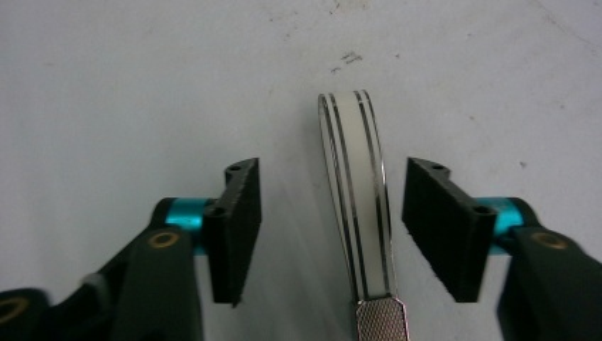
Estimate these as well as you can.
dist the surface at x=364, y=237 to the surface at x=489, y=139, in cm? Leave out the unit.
7.1

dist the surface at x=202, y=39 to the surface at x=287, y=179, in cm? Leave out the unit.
7.6

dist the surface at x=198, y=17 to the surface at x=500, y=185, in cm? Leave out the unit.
14.8

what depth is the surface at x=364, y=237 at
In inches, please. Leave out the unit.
3.9

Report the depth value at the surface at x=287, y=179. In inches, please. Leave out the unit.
4.6

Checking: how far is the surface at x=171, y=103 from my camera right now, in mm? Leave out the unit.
127

